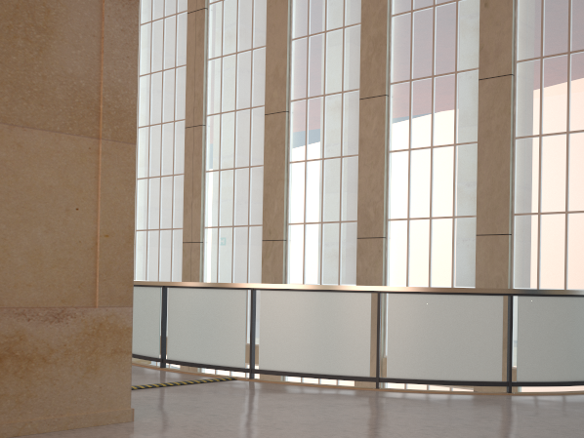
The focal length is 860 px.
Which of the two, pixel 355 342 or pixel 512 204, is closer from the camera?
pixel 355 342

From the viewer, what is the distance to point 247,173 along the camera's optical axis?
24.7 m

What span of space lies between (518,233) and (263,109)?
28.0ft

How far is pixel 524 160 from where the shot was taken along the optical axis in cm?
1917

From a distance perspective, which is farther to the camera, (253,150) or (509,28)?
(253,150)

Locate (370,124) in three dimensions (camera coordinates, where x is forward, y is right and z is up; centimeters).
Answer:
(2179, 194, 234)

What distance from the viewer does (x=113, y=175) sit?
10.7 meters

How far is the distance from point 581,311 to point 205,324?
676cm

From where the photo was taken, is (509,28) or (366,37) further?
(366,37)

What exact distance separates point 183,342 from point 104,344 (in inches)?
249

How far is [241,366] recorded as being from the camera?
15757 mm

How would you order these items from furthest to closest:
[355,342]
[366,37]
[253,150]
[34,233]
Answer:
[253,150] > [366,37] > [355,342] > [34,233]

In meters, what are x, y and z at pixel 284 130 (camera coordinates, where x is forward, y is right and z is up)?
(23.67, -0.21, 2.40)

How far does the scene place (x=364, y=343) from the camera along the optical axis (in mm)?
14786

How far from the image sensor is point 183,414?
1144 cm

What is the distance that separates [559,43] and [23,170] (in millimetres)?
12961

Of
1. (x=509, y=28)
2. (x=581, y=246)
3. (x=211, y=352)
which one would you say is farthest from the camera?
(x=509, y=28)

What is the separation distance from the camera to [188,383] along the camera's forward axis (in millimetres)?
14724

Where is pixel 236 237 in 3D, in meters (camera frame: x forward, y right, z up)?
(24.83, -1.59, -0.54)

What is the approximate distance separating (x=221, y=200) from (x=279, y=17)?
214 inches

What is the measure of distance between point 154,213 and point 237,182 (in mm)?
3767

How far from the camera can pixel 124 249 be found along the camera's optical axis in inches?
424

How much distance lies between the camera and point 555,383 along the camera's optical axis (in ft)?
48.2
